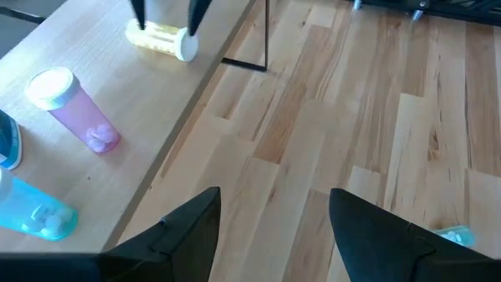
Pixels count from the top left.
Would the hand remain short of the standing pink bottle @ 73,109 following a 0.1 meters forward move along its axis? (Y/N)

N

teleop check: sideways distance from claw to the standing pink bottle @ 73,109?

About 4.7 inches to the left.

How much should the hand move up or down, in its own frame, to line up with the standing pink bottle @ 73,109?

Move 1.0 inches up.

